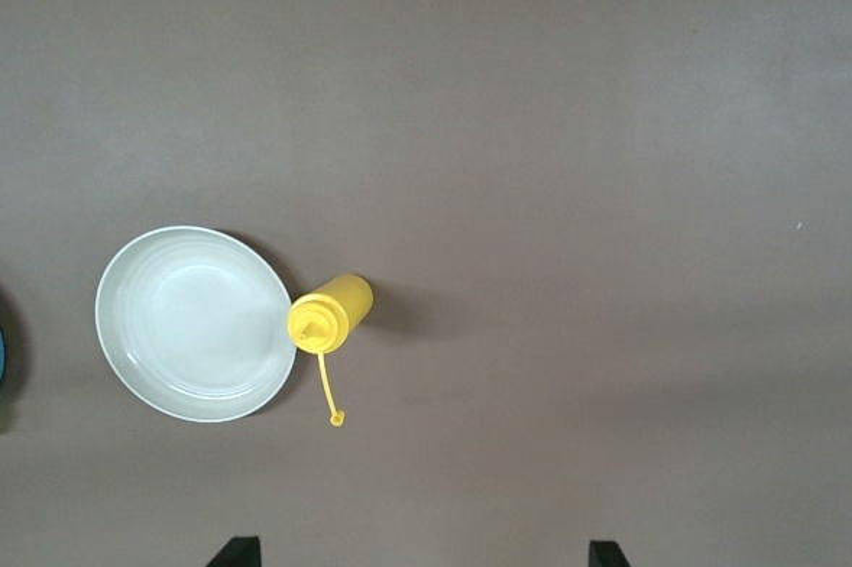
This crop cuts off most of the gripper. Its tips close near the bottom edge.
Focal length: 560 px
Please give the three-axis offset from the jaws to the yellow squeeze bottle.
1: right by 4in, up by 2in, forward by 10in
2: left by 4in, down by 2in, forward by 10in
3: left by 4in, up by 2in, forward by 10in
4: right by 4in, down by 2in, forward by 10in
3
